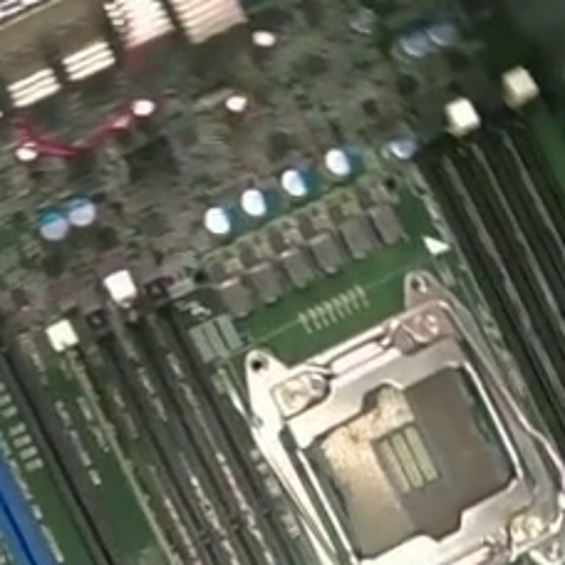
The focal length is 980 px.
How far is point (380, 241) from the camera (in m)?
0.304
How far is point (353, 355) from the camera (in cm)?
29.9
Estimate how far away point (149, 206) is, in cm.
30.2
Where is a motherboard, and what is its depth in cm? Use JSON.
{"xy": [271, 382], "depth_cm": 30.1}
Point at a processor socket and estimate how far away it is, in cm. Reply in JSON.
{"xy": [397, 434], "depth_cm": 30.1}
